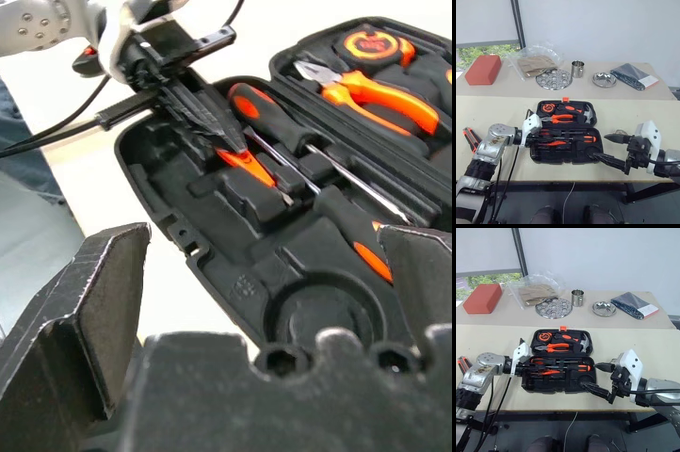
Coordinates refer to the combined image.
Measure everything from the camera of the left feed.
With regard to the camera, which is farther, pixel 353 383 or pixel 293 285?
pixel 293 285

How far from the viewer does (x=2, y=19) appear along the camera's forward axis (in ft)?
0.83

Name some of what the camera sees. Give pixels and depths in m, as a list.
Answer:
- small orange tester [247,165]: 0.258 m

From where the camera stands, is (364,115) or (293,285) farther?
(364,115)

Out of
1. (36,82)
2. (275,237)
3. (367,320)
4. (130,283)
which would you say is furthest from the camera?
(36,82)

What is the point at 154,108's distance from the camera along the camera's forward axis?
29.1 cm

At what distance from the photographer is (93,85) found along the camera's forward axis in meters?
0.40

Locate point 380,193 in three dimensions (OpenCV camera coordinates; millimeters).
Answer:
(98, -21, 235)

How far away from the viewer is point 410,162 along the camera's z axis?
235 millimetres

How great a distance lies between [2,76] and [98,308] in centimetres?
47.8

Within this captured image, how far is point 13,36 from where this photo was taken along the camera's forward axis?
265 mm

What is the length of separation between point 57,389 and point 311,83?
29.8 centimetres

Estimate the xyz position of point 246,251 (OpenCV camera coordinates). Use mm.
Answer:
(13, 15, 235)

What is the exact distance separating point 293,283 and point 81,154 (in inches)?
8.56

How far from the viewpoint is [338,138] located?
26.1cm

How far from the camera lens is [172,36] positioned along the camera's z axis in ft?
0.84

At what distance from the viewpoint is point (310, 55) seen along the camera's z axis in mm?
328

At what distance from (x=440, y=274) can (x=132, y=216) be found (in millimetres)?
224
